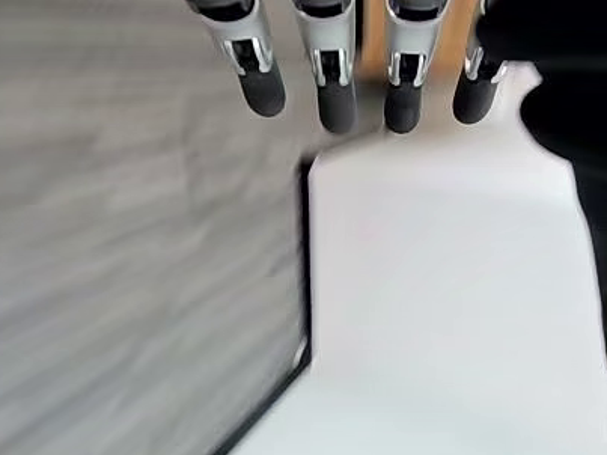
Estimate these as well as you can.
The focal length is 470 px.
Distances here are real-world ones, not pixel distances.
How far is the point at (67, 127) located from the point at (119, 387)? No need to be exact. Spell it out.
forty-five centimetres
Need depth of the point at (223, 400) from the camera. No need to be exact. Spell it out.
one hundred fourteen centimetres
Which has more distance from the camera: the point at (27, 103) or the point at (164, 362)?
the point at (164, 362)
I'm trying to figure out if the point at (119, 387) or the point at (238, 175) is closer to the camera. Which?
the point at (119, 387)
